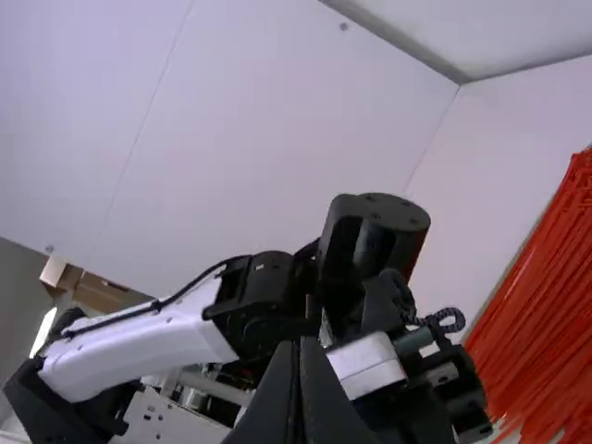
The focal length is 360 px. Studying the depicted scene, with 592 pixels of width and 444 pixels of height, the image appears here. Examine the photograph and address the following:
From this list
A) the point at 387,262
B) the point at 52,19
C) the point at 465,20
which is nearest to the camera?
the point at 387,262

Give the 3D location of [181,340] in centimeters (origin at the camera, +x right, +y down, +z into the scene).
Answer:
(-9.2, 9.1, 28.9)

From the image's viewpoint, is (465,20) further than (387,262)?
Yes

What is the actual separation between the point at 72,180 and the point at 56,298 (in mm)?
2901

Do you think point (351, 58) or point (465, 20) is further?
point (351, 58)

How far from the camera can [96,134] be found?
0.77m

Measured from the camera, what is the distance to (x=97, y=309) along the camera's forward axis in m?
2.66

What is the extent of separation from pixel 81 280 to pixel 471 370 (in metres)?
2.94

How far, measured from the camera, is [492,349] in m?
0.44

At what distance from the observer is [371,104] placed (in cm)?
81.5

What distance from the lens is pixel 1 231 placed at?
2.650 ft

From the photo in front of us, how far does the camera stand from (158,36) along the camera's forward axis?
28.98 inches

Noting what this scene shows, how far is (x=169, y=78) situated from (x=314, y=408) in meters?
0.82

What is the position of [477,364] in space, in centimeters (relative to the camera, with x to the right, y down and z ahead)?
(22.8, 17.5, 45.5)

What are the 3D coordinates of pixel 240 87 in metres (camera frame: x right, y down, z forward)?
(-0.123, -0.298, 0.776)

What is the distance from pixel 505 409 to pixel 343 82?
667mm

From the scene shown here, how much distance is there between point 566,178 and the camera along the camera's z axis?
0.44 meters

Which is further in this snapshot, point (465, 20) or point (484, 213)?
point (465, 20)

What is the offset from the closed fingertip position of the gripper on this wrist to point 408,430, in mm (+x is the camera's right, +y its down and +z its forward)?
(59, 75, 98)

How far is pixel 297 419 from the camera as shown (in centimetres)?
6.7

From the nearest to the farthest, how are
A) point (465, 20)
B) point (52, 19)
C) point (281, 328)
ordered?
point (281, 328) < point (465, 20) < point (52, 19)

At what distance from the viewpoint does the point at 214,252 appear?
33.94 inches

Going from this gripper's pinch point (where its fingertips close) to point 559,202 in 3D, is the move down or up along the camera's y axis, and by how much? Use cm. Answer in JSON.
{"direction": "up", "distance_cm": 6.4}

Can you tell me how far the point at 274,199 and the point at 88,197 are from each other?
1.360 ft

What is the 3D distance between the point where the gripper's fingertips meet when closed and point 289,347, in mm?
11

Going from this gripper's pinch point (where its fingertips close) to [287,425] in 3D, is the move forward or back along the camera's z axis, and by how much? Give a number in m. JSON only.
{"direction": "back", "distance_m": 0.038}

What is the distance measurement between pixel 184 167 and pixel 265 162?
181mm
